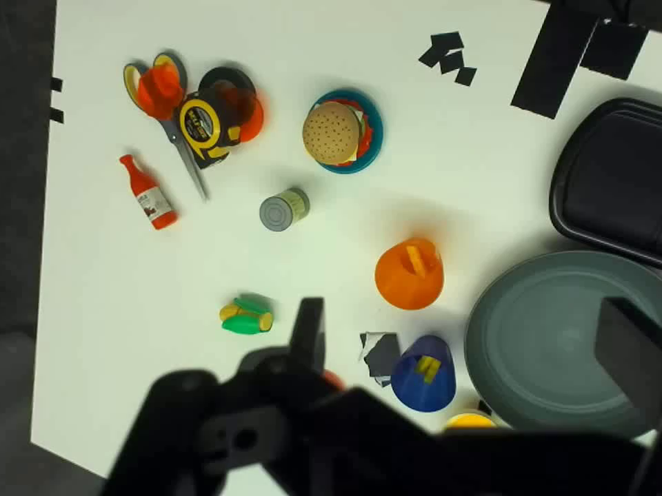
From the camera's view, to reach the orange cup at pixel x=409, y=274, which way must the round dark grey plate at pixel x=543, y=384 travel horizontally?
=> Left
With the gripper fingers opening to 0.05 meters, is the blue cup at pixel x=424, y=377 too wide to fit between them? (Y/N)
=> Y
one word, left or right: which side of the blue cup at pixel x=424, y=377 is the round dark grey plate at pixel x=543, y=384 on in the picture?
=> Right
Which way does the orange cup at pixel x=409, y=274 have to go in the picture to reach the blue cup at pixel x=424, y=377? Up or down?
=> Down
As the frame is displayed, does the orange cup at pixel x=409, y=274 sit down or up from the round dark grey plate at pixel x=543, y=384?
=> Up
